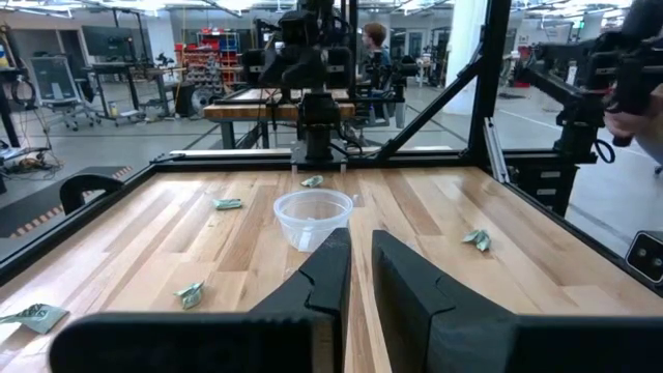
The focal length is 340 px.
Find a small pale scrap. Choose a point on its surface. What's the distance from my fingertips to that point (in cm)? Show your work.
Where the fingertips would meet: at (365, 248), depth ≈ 11.0 cm
Small pale scrap: at (39, 316), depth ≈ 32.4 cm
Forward = object depth - fingertip depth = 32.4 - 11.0 = 21.4 cm
Right of the fingertips ≈ -29.8 cm
Down from the fingertips ≈ 10.5 cm
Distance = sqrt(forward^2 + right^2 + down^2) = sqrt(21.4^2 + (-29.8)^2 + 10.5^2) = 38.2 cm
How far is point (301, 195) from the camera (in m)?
0.495
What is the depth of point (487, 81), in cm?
70.6
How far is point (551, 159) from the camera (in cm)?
74.2
